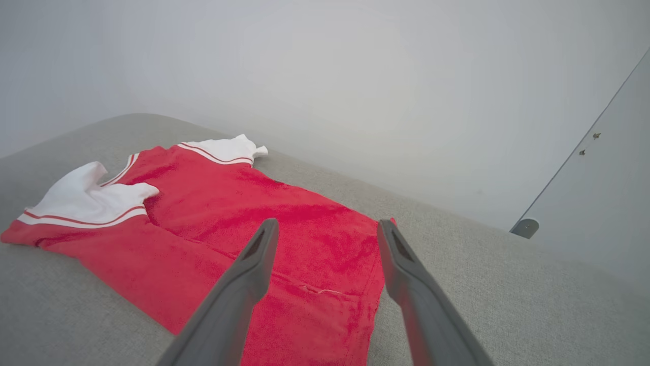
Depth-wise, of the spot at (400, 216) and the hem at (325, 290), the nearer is the hem at (325, 290).
